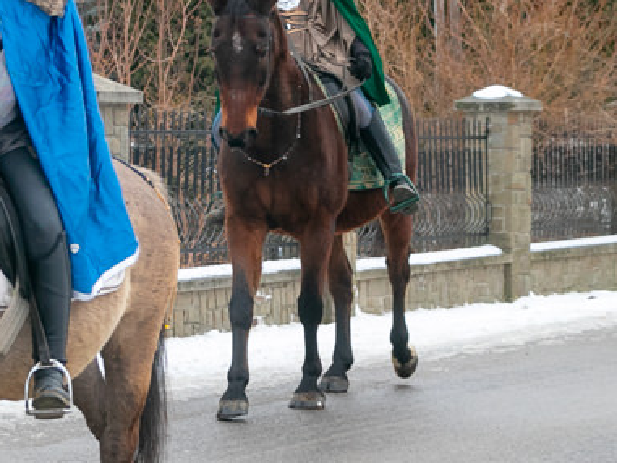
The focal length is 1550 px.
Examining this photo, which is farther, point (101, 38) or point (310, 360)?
point (101, 38)

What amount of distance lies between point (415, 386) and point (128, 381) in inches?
198

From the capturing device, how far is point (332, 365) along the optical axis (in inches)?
409

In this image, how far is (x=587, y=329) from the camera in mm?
13966

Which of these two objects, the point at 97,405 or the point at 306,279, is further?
the point at 306,279

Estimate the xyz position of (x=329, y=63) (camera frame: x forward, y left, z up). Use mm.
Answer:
(10331, -138, 1113)

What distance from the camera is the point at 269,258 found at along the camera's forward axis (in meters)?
14.6

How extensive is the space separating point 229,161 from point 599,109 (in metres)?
10.6

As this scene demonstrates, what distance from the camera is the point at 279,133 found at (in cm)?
962

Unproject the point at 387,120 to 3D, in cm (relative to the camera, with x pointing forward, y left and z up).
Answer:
(1108, -56, 79)

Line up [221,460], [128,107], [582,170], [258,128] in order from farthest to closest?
[582,170]
[128,107]
[258,128]
[221,460]

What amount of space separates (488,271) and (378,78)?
20.9 ft

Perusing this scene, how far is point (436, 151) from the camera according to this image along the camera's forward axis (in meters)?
16.3

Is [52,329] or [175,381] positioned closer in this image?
[52,329]

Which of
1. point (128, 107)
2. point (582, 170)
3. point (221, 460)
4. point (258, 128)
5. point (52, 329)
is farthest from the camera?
point (582, 170)

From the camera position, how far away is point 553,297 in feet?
56.2

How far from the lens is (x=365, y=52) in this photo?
10.3 metres

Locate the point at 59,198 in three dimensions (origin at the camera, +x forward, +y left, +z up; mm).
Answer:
(5148, 832, 111)

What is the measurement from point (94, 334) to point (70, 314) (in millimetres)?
211

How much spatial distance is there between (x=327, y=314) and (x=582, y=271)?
16.1ft

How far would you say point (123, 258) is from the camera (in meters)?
5.41

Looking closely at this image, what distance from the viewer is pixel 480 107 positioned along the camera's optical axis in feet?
55.0

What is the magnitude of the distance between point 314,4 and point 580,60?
33.3 feet
